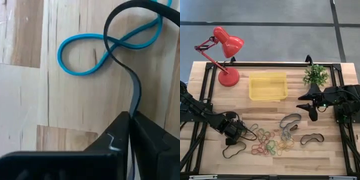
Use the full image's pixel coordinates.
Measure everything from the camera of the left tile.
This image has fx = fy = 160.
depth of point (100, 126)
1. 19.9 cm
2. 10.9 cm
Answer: 2. 10.9 cm
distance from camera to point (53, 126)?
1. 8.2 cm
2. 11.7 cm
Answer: 2. 11.7 cm
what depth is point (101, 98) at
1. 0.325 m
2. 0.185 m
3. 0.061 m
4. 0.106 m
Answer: 4. 0.106 m
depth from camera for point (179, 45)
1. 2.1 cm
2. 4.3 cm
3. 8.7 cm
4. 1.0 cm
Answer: 3. 8.7 cm
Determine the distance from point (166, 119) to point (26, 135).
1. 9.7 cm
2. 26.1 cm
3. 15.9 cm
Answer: 1. 9.7 cm
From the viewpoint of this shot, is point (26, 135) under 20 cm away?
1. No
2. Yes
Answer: 2. Yes
